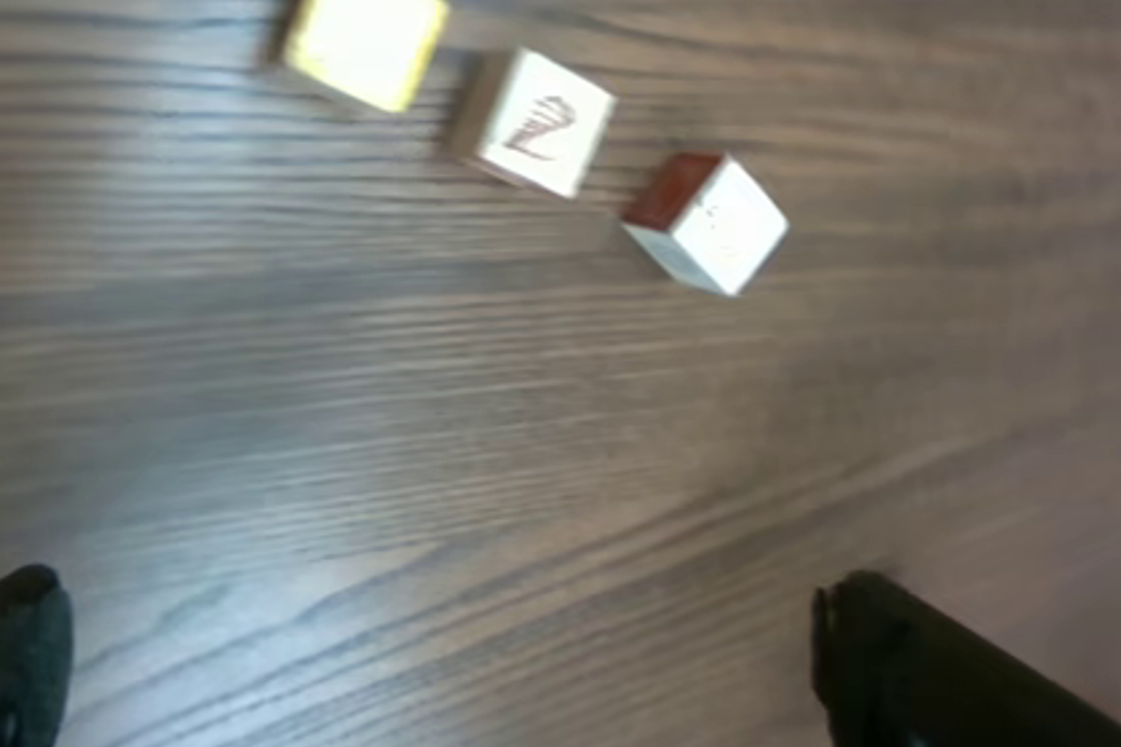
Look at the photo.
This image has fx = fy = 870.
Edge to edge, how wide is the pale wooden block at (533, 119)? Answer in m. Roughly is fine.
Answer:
0.04 m or so.
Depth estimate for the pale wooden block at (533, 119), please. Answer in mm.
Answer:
Looks like 227 mm.
